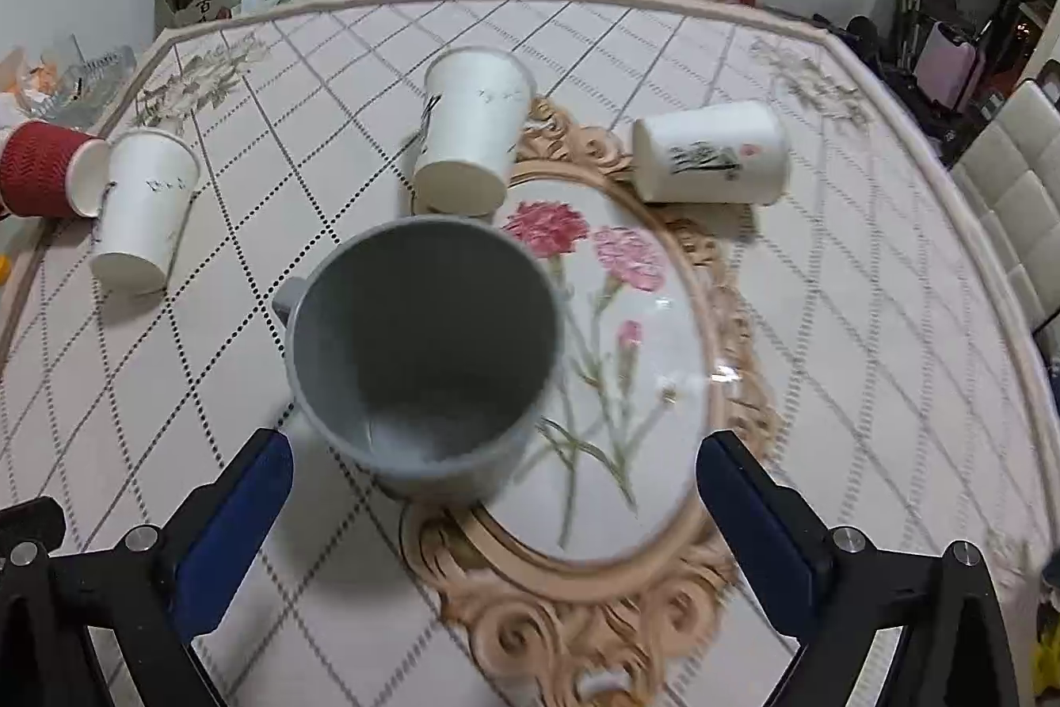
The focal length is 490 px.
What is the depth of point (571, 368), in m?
0.24
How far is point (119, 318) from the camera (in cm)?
24.4
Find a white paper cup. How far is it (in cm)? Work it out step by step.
Pixel: (481, 90)
Opposite edges: (423, 125), (518, 136)
Apparent size = √((518 - 423)² + (136 - 125)²) = 96 px
True size ≈ 5.2 cm
Depth = focal length · true size / apparent size = 490 · 5.2 / 96 = 26.5 cm
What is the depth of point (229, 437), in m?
0.21
